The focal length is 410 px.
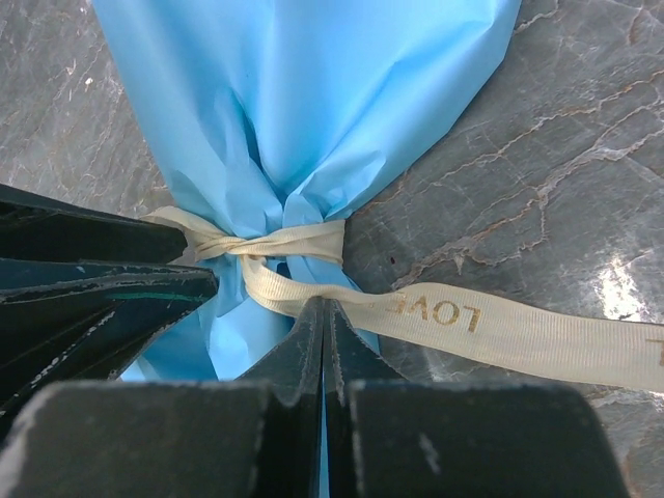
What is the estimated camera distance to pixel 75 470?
0.097ft

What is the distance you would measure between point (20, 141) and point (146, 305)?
28.9 cm

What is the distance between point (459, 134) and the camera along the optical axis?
0.540 feet

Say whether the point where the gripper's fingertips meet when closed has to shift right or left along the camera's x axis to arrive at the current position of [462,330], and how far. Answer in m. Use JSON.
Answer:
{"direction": "right", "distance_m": 0.053}

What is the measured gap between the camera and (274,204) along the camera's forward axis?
0.506ft

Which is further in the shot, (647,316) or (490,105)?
(490,105)

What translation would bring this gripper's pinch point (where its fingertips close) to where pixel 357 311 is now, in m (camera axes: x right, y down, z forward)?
(0.013, 0.003, 0.010)

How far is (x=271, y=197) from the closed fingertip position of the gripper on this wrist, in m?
0.046

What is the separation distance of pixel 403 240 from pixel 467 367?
0.059m

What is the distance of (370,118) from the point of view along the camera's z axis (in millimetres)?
143

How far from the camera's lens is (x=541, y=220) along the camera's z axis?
151 millimetres

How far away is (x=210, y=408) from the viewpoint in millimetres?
32

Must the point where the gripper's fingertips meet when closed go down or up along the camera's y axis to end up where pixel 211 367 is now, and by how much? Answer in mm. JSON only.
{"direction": "down", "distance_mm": 28}

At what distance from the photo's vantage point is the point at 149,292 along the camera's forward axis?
0.443 feet

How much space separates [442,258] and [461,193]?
1.10 inches

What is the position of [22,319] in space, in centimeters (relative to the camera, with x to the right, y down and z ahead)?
(-8.3, 1.9, 10.9)

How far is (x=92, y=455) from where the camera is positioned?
0.030 m

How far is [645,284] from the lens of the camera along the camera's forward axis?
13.7 centimetres

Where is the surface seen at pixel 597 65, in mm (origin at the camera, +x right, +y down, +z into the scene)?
(94, -65, 141)

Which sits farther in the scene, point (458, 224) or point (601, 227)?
point (458, 224)

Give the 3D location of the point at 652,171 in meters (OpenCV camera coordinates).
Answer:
(0.109, -0.026, 0.135)

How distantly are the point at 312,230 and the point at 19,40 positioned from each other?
335mm

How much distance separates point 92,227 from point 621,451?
20.5 cm

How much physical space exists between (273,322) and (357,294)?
1.34 inches

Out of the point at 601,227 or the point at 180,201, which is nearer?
the point at 601,227
